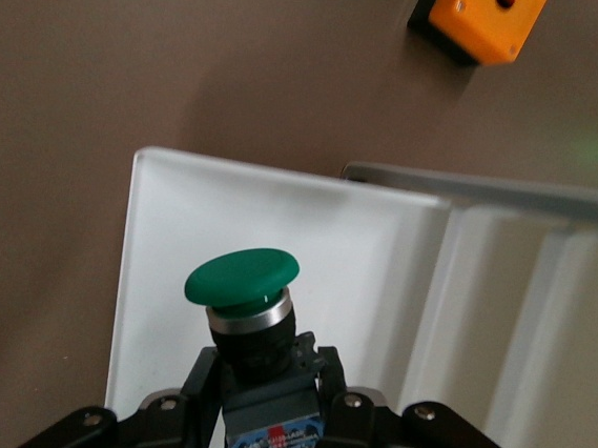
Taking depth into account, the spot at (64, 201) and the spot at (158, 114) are 3.9 inches apart.
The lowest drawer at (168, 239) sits 10.4 inches from the camera.
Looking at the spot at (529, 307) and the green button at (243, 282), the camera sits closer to the green button at (243, 282).
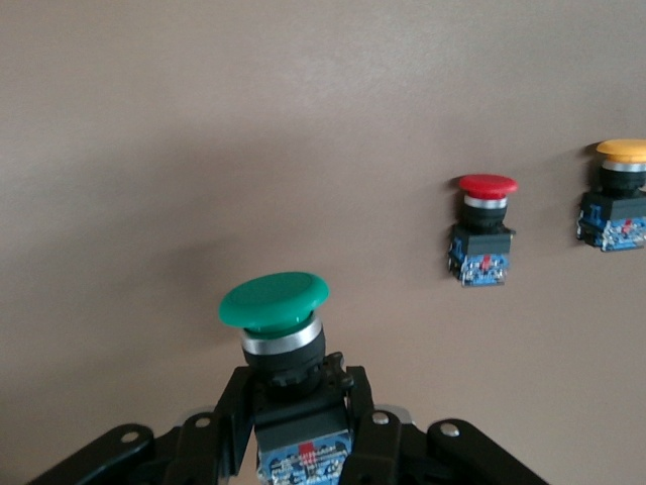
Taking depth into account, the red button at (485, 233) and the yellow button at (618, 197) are 4.0 inches apart.
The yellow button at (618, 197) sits 10.9 inches from the camera.
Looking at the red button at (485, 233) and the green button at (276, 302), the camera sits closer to the green button.
